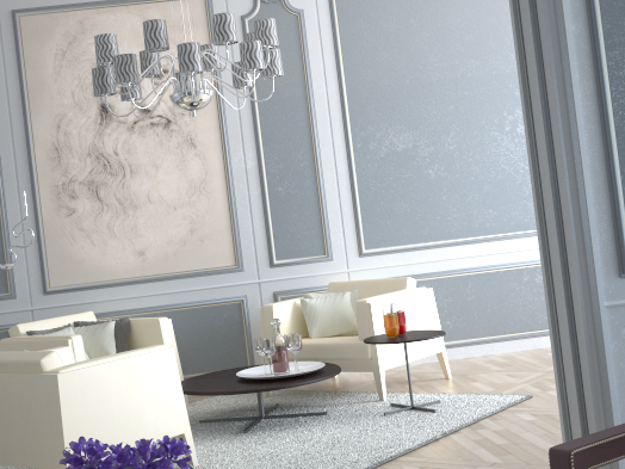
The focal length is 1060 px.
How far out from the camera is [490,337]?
23.2ft

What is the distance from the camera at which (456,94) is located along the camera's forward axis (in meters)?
7.06

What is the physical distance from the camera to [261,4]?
22.5 ft

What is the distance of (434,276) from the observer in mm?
7020

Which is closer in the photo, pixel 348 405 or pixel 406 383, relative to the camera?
pixel 348 405

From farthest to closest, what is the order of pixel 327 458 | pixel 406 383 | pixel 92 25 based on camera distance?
pixel 92 25 → pixel 406 383 → pixel 327 458

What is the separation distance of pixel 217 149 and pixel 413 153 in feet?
4.23

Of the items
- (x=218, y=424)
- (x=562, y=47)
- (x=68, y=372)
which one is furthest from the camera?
(x=218, y=424)

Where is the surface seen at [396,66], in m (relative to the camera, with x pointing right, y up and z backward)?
(0.55, 1.11, -7.00)

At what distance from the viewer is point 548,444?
445 centimetres

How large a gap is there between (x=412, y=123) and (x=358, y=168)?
467mm

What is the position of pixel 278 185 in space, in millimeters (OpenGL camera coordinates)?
(-223, 319, -6891)

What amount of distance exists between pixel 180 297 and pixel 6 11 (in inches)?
85.0

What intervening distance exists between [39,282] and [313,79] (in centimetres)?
220

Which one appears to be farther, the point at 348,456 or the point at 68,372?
the point at 348,456

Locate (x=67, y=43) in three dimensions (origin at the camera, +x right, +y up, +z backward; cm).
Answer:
(-158, 123, -670)

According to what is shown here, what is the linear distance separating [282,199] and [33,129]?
166 cm

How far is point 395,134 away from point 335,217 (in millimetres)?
678

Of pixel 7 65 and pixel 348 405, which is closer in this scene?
pixel 348 405

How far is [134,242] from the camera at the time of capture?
22.2 feet

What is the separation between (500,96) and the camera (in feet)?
23.3

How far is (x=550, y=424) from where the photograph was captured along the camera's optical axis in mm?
4819

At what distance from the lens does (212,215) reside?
22.4ft
